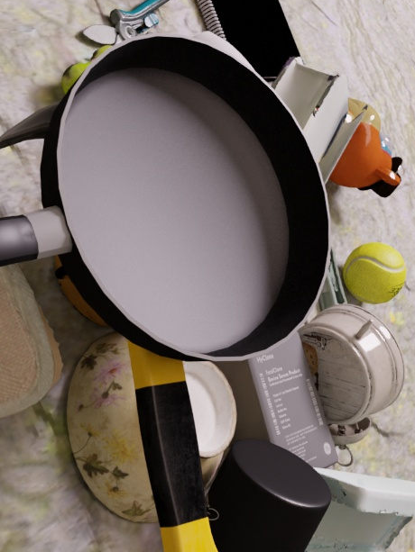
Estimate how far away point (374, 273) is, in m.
0.842
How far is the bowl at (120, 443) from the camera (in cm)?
59.8
